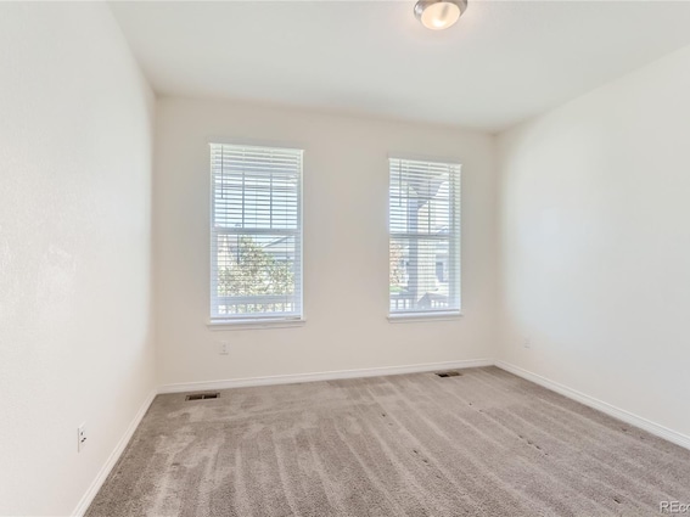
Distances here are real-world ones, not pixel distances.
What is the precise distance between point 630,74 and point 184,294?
3998 mm

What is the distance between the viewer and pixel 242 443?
7.53ft

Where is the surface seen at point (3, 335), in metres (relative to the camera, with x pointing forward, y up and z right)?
(1.16, -0.25, -1.10)

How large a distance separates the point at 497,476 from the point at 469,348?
81.6 inches

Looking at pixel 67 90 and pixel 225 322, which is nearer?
pixel 67 90

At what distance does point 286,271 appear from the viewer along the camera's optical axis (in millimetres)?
3439

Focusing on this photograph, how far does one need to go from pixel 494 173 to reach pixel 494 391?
2.36 m

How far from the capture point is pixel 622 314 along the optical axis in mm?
2670

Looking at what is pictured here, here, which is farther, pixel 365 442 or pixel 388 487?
pixel 365 442

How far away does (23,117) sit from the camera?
1.25 m

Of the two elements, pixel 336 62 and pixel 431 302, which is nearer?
pixel 336 62

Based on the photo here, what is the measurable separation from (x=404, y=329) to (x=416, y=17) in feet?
9.00

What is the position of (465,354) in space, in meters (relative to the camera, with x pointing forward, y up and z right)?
(3.93, -1.07, 1.35)

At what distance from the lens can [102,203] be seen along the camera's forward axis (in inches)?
77.1

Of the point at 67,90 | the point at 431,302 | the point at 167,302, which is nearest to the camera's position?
the point at 67,90

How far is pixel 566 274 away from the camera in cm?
315

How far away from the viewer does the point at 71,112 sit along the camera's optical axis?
5.23 feet

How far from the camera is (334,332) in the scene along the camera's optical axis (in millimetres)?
3525

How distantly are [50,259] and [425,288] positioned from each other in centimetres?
319

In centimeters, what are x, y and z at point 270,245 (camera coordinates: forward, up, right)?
(339, 13, -71)

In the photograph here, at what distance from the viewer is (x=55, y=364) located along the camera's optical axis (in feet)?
4.78

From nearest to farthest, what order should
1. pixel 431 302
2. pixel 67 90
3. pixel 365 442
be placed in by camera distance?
pixel 67 90 → pixel 365 442 → pixel 431 302

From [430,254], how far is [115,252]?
288cm
